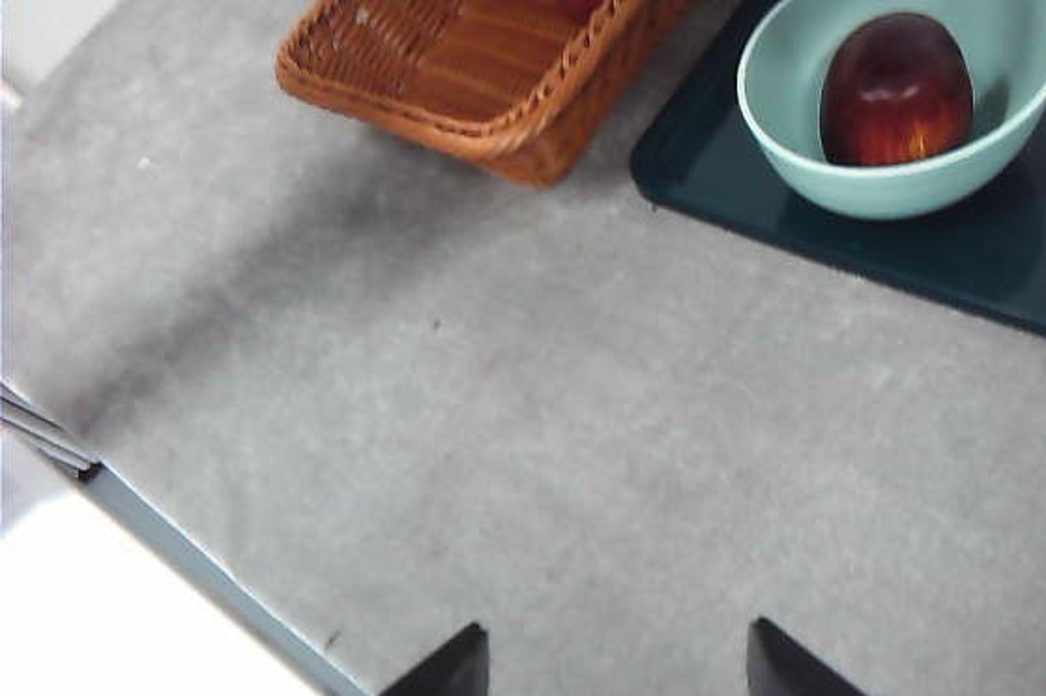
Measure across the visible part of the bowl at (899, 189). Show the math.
Real size ≈ 10.6 cm
Edge pixels: (741, 109), (1043, 109)
Size in the image = 1043 − 741 = 302 px
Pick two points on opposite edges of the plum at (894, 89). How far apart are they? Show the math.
Real size ≈ 5.5 cm
Edge pixels: (822, 89), (970, 89)
Size in the image = 970 − 822 = 148 px
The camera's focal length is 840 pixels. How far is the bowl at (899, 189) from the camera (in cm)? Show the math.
Distance = focal length × real size ÷ size in the image = 840 × 10.6 ÷ 302 = 29.5 cm
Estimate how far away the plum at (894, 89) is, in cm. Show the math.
Distance = focal length × real size ÷ size in the image = 840 × 5.5 ÷ 148 = 31.2 cm
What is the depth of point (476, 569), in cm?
35.4
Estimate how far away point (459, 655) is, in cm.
11.0
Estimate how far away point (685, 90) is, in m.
0.429
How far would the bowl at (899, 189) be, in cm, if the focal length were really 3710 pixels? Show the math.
Distance = focal length × real size ÷ size in the image = 3710 × 10.6 ÷ 302 = 130.2 cm
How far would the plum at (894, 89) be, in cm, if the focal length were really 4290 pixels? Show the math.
Distance = focal length × real size ÷ size in the image = 4290 × 5.5 ÷ 148 = 159.4 cm
